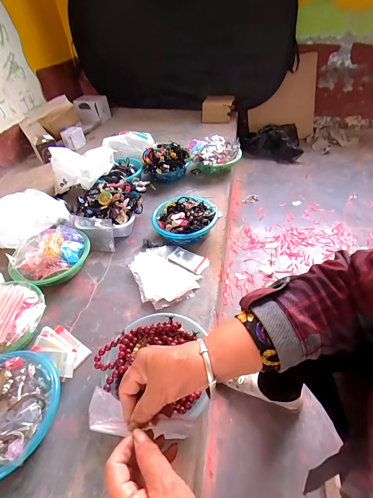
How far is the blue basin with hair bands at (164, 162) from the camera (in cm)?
118.0
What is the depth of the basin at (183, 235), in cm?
92.6
